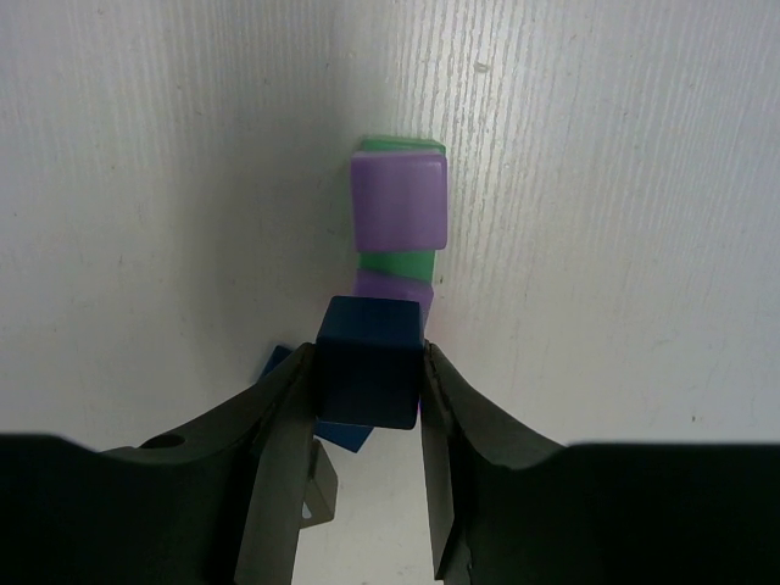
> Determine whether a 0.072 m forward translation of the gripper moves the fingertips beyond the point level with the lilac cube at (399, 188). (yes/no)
Yes
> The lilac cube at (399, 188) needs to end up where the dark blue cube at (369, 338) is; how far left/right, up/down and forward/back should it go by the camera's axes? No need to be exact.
Left 0.01 m, then down 0.04 m, then back 0.01 m
